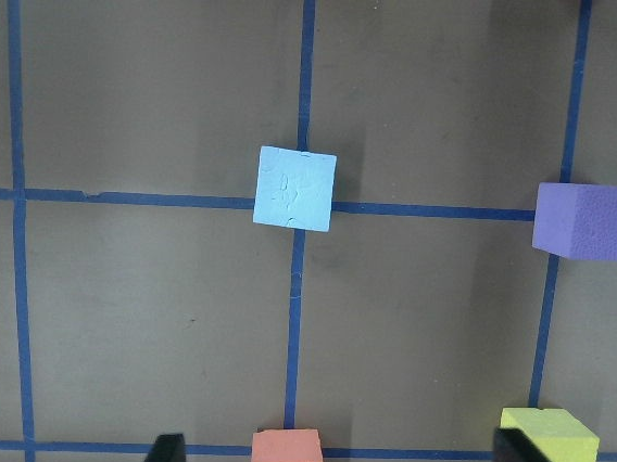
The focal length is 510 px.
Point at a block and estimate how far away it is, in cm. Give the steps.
Location: (294, 179)
Edge pixels: (257, 184), (332, 193)
Apparent size = sqrt((332 - 257)^2 + (193 - 184)^2) = 76 px
Actual size ≈ 5.8 cm
Distance = focal length * actual size / apparent size = 510 * 5.8 / 76 = 38.9 cm
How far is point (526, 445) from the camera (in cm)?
13.2
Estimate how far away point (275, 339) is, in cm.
47.0
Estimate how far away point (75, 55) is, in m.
0.42
